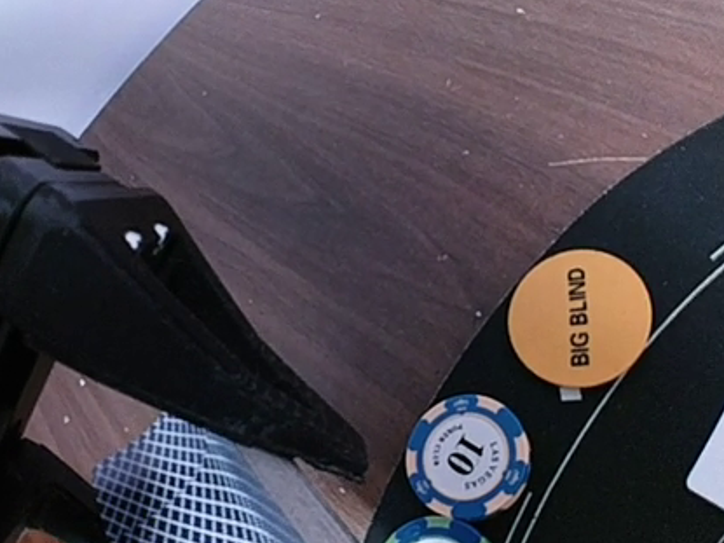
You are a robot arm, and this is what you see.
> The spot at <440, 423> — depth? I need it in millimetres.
184 mm
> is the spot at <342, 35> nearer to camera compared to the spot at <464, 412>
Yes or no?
no
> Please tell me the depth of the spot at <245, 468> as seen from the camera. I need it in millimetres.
115 mm
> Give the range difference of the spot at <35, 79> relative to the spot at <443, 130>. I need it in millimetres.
160 mm
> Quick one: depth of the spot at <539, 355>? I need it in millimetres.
186 mm
